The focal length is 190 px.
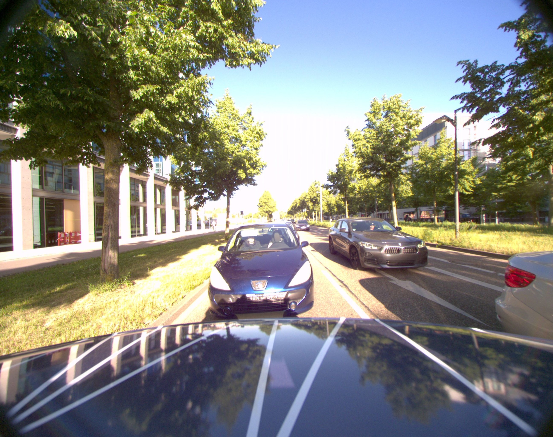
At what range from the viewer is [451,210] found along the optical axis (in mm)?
51775

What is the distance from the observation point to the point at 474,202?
30994mm

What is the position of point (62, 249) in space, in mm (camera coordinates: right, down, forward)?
(-13113, 1787, 11828)

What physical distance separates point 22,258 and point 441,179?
1375 inches

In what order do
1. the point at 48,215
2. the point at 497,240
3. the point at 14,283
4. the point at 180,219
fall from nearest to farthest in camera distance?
the point at 14,283 < the point at 497,240 < the point at 48,215 < the point at 180,219

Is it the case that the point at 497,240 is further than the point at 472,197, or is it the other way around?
the point at 472,197

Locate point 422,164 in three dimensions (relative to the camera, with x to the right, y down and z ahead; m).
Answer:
(18.72, -7.17, 25.01)

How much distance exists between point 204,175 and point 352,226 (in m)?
8.75

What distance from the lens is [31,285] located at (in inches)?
211

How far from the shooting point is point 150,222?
2218cm

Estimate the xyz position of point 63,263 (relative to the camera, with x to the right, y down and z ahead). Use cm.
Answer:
(-913, 183, 829)

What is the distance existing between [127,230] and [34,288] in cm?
1579

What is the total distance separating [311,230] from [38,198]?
78.0 feet

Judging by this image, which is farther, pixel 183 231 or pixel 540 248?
pixel 183 231

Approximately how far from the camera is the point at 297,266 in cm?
330

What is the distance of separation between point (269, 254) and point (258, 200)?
49.3 metres

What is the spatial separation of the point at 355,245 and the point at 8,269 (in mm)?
12520

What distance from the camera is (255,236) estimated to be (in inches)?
173

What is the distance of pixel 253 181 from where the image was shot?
15553 millimetres

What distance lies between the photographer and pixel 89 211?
48.8 ft

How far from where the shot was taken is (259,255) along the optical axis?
14.8 feet

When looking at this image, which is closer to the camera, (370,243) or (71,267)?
(370,243)

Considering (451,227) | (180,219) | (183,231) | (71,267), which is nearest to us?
(71,267)
